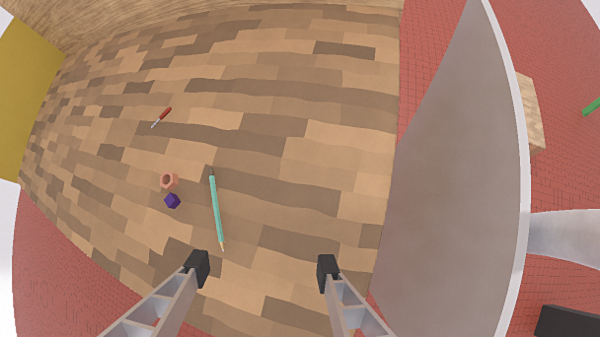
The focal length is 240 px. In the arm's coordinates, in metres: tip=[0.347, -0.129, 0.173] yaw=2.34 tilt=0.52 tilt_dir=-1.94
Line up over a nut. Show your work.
Nut: pixel (167, 177)
Spot straight below the gripper: (309, 246)
Gap right in the picture ≈ -0.268 m
Gap up in the picture ≈ 0.114 m
Picture right, in the arm's axes = (cos(yaw), sin(yaw)) = (cos(2.34), sin(2.34)) = (-0.696, 0.718)
Picture up, in the arm's axes = (-sin(yaw), cos(yaw)) = (-0.718, -0.696)
Move = gap right * picture right + gap up * picture up = -0.268 * (-0.696, 0.718) + 0.114 * (-0.718, -0.696) = (0.105, -0.272) m
Target = tip + move = (0.347, -0.129) + (0.105, -0.272) = (0.452, -0.401) m
Length of the move = sqrt(0.105^2 + (-0.272)^2) = 0.292 m
Lined up to begin with (within 0.02 m)? 0.292 >= 0.02, so no
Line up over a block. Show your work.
Block: pixel (172, 200)
Spot straight below the gripper: (309, 246)
Gap right in the picture ≈ -0.238 m
Gap up in the picture ≈ 0.068 m
Picture right, in the arm's axes = (cos(yaw), sin(yaw)) = (cos(2.34), sin(2.34)) = (-0.696, 0.718)
Picture up, in the arm's axes = (-sin(yaw), cos(yaw)) = (-0.718, -0.696)
Move = gap right * picture right + gap up * picture up = -0.238 * (-0.696, 0.718) + 0.068 * (-0.718, -0.696) = (0.117, -0.218) m
Target = tip + move = (0.347, -0.129) + (0.117, -0.218) = (0.464, -0.347) m
Length of the move = sqrt(0.117^2 + (-0.218)^2) = 0.247 m
Lined up to begin with (within 0.02 m)? 0.247 >= 0.02, so no
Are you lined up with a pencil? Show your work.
Pencil: pixel (216, 207)
Spot straight below the gripper: (309, 246)
Gap right in the picture ≈ -0.152 m
Gap up in the picture ≈ 0.059 m
Picture right, in the arm's axes = (cos(yaw), sin(yaw)) = (cos(2.34), sin(2.34)) = (-0.696, 0.718)
Picture up, in the arm's axes = (-sin(yaw), cos(yaw)) = (-0.718, -0.696)
Move = gap right * picture right + gap up * picture up = -0.152 * (-0.696, 0.718) + 0.059 * (-0.718, -0.696) = (0.063, -0.150) m
Target = tip + move = (0.347, -0.129) + (0.063, -0.150) = (0.410, -0.279) m
Length of the move = sqrt(0.063^2 + (-0.150)^2) = 0.163 m
Lined up (within 0.02 m)? 0.163 >= 0.02, so no
